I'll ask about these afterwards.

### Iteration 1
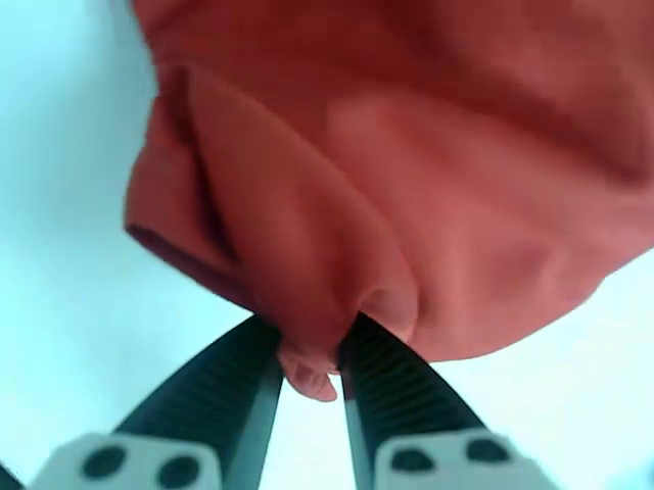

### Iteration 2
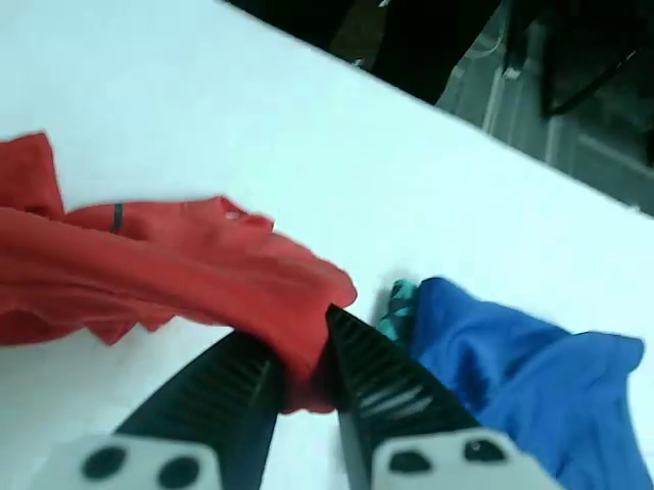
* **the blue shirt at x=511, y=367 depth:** 28.3 cm
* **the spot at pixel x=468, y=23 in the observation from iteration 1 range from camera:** 12.8 cm
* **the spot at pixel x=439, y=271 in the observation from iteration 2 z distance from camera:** 35.6 cm
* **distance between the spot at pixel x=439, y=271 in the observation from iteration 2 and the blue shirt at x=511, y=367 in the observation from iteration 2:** 9.6 cm
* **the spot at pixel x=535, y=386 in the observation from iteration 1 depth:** 18.3 cm
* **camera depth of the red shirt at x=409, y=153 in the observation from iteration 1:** 13.6 cm
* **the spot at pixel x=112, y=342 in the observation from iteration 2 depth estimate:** 27.3 cm
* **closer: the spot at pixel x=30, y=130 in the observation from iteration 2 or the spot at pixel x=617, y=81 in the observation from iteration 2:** The spot at pixel x=30, y=130 in the observation from iteration 2
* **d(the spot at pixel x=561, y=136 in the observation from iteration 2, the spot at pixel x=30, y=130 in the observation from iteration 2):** 151.5 cm
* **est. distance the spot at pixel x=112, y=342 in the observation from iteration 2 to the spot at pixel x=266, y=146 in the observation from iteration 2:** 17.8 cm
